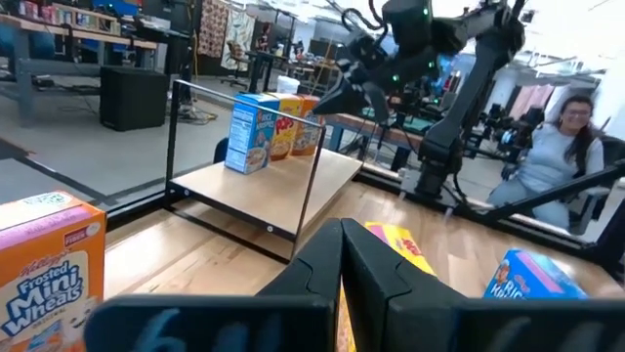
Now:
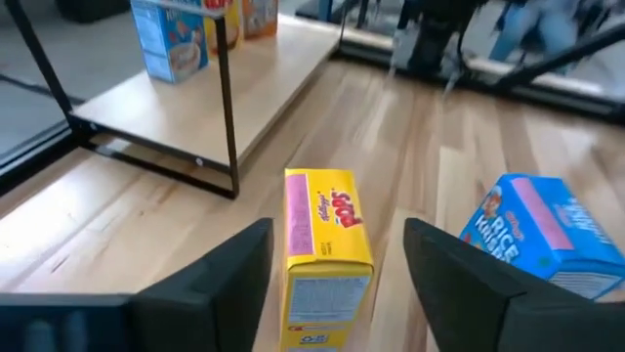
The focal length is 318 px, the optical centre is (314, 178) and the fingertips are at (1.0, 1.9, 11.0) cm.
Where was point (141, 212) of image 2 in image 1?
[215, 262]
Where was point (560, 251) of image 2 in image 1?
[556, 293]
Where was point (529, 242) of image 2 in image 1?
[534, 291]
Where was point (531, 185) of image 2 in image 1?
[530, 257]
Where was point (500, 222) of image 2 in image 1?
[511, 284]
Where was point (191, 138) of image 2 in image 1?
[262, 211]
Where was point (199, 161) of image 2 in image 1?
[270, 228]
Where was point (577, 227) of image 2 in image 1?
[565, 283]
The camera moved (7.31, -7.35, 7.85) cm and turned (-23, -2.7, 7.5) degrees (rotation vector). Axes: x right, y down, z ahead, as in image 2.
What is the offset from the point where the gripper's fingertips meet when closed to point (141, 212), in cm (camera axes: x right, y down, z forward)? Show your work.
Same point in image 1: (215, 262)
Lens distortion: small
Without the rotation = (215, 262) rotated by (23, 2.7, -7.5) degrees = (237, 143)
Shift in x = 237 − 141 = 96 px
Pixels from centre = 237 − 314 = -77 px
Depth = (focal length × move right − pixels from centre × move ahead) / shift = (318 × 7.31 − (-77) × 7.85) / 96 = (2324.58 − (-604.45)) / 96 = 2929.03 / 96 = 30.5 cm
Right of the camera ≈ -16.9 cm
Down from the camera ≈ 3.3 cm
Offset = (right, down, depth) − fingertips = (-16.9, 3.3, 30.5) − (1.0, 1.9, 11.0) = (-17.9, 1.4, 19.5) cm
Between the fingers? no
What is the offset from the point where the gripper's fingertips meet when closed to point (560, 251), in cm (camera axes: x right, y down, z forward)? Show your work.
Same point in image 1: (556, 293)
Lens distortion: small
Without the rotation = (556, 293) rotated by (23, 2.7, -7.5) degrees = (574, 130)
Shift in y = 130 − 251 = -121 px
Pixels from centre = 130 − 178 = -48 px
Depth = (focal length × move down − pixels from centre × move ahead) / shift = (318 × (-7.35) − (-48) × 7.85) / (-121) = (-2337.3 − (-376.8)) / (-121) = -1960.5 / (-121) = 16.2 cm
Right of the camera ≈ 12.7 cm
Down from the camera ≈ 3.8 cm
Offset = (right, down, depth) − fingertips = (12.7, 3.8, 16.2) − (1.0, 1.9, 11.0) = (11.7, 1.9, 5.2) cm
Between the fingers? no
